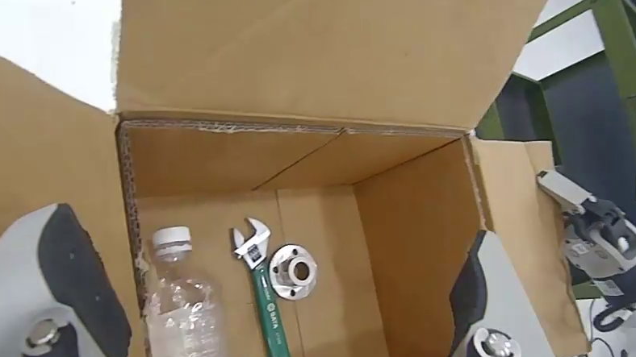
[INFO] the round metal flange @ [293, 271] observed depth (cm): 38.3
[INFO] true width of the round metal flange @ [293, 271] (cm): 5.0
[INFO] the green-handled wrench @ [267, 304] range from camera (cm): 37.1
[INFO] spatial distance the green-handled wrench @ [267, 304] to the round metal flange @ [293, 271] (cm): 4.1
